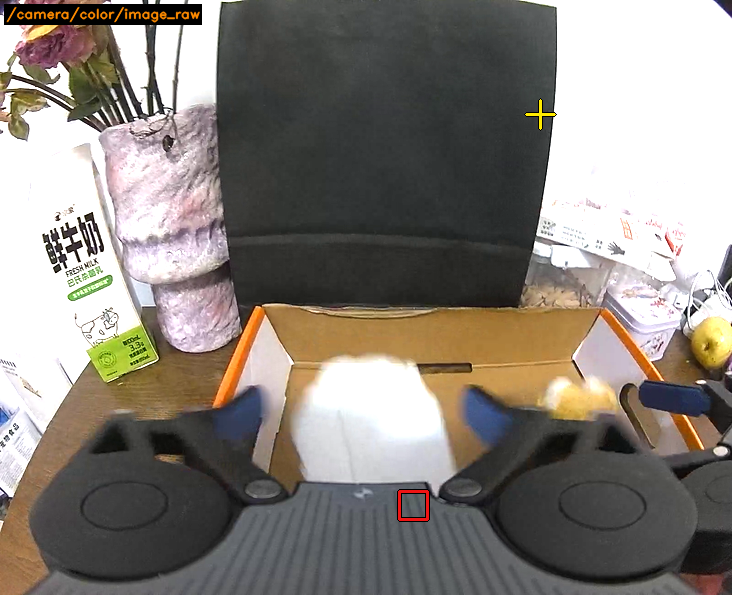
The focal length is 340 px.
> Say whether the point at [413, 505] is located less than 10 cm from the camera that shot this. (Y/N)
Y
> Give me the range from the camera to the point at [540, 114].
about 19.1 cm
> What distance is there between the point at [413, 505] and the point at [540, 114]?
about 24.8 cm
